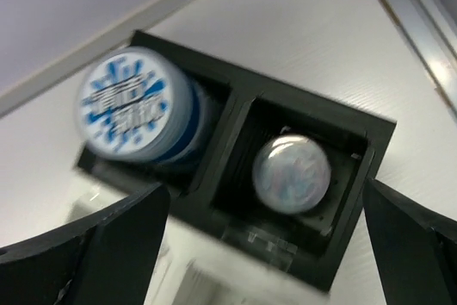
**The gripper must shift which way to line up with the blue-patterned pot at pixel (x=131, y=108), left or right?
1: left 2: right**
1: left

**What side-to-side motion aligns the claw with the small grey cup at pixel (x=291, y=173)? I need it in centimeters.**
right: 1.4 centimeters

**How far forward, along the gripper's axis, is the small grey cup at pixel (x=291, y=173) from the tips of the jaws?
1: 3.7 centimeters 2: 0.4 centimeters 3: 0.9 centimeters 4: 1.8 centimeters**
1: 3.7 centimeters

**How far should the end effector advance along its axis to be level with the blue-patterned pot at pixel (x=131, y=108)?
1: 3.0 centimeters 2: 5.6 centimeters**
2: 5.6 centimeters

